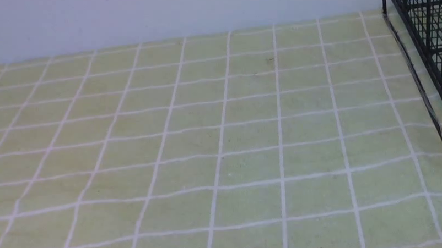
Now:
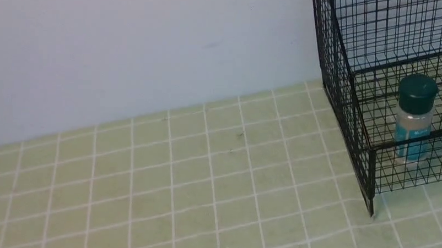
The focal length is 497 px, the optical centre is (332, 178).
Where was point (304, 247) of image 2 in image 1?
[342, 177]
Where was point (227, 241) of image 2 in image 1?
[231, 166]
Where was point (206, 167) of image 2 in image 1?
[220, 89]
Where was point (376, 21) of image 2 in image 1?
out of view
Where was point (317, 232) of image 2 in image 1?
[363, 160]
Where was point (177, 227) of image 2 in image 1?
[166, 148]
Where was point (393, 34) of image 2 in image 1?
out of view
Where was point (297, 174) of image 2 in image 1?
[341, 98]
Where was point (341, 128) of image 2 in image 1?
[405, 51]
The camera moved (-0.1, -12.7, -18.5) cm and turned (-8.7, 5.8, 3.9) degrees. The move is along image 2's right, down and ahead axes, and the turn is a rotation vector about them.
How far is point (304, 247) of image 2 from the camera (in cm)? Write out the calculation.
Match in image 1: (342, 177)
Lens distortion: small
Without the rotation = (342, 177) rotated by (8.7, -5.8, -3.9) degrees = (289, 102)
Parallax in y = 102 - 247 = -145 px
Pixels from centre = 102 - 178 = -76 px
Depth = (focal length * move down - pixels from centre * move ahead) / parallax = (497 * (-12.7) - (-76) * (-18.5)) / (-145) = (-6311.9 - 1406) / (-145) = -7717.9 / (-145) = 53.2 cm
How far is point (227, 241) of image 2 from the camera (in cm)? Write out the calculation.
Match in image 1: (231, 166)
Lens distortion: small
Without the rotation = (231, 166) rotated by (8.7, -5.8, -3.9) degrees = (172, 97)
Parallax in y = 97 - 241 = -144 px
Pixels from centre = 97 - 178 = -81 px
Depth = (focal length * move down - pixels from centre * move ahead) / parallax = (497 * (-12.7) - (-81) * (-18.5)) / (-144) = (-6311.9 - 1498.5) / (-144) = -7810.4 / (-144) = 54.2 cm
